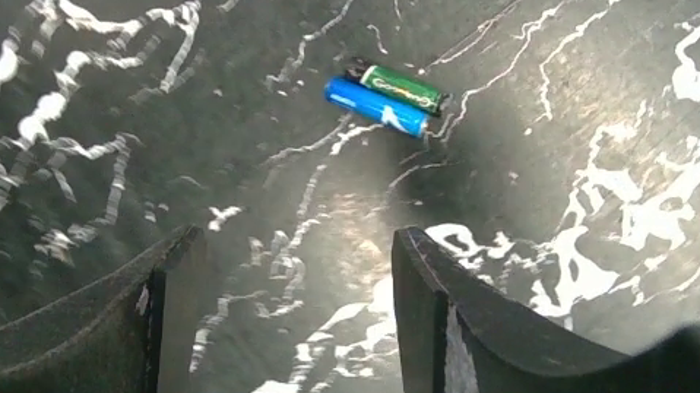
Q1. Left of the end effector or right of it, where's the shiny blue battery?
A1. right

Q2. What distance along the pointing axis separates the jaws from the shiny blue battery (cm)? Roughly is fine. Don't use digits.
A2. ten centimetres

